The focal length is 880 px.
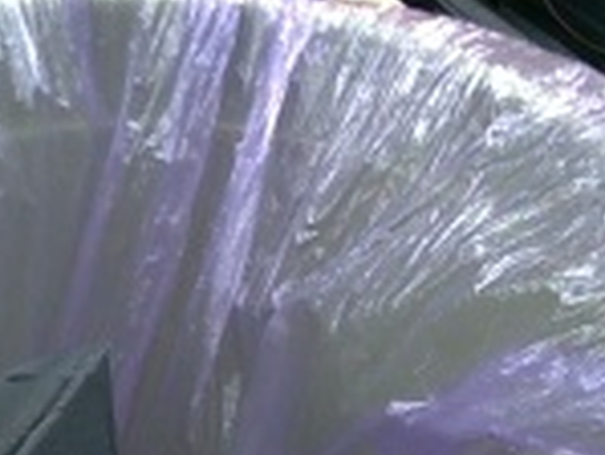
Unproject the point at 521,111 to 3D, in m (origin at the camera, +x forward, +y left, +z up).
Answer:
(0.186, -0.046, 0.024)

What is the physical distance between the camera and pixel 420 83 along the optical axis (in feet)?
0.64

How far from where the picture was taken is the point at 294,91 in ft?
0.66

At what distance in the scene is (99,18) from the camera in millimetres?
194

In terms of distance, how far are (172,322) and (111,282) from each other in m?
0.02

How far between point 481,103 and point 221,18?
59 millimetres

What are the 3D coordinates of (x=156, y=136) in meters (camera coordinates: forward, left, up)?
(0.198, 0.031, 0.019)

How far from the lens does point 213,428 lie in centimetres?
21.5

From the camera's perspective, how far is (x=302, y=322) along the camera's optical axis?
20.6 cm

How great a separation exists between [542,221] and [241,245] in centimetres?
6.8

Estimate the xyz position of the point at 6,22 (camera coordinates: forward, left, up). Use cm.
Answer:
(18.5, 5.9, 4.0)

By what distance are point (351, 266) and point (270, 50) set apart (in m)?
0.05

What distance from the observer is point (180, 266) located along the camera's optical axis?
204 millimetres

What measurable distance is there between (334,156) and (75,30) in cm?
6.1

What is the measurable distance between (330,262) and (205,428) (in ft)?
0.17

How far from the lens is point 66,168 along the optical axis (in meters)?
0.19

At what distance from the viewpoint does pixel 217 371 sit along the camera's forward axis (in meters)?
0.21

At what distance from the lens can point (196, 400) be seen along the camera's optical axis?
0.21 meters
